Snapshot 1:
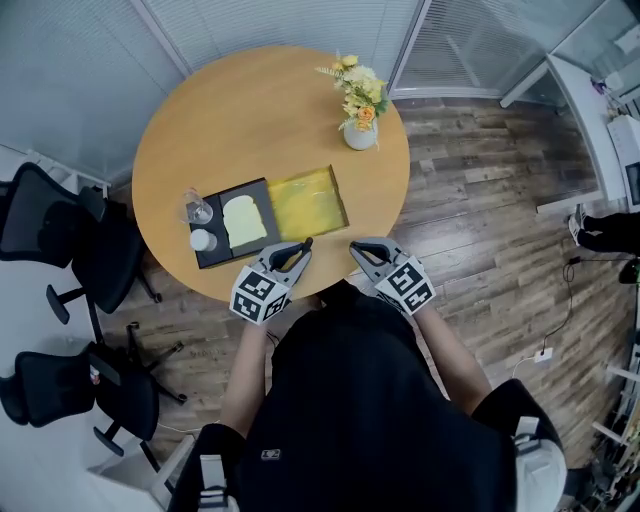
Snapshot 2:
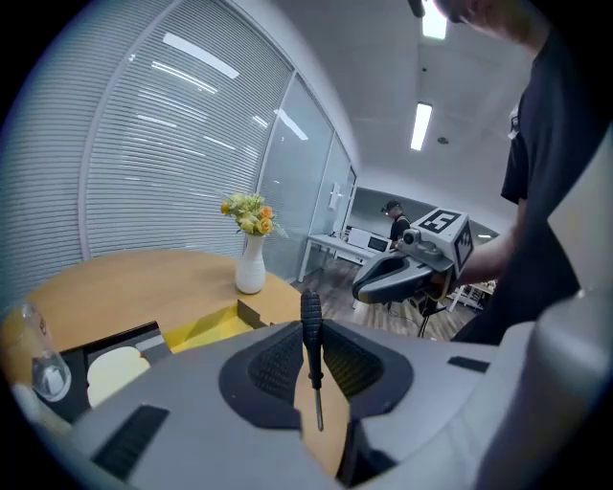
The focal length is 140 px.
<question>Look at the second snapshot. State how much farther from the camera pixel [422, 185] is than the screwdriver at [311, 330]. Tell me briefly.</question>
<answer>The gap is 263 centimeters.</answer>
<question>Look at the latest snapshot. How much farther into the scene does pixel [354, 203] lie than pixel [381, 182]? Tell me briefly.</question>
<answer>It's 84 centimeters deeper.</answer>
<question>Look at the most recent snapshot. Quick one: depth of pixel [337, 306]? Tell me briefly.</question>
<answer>It's roughly 174 centimeters from the lens.</answer>
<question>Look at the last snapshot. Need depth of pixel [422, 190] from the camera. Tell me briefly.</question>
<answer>Roughly 275 centimeters.</answer>
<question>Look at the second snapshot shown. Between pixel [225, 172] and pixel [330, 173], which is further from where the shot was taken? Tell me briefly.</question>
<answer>Pixel [330, 173] is deeper.</answer>
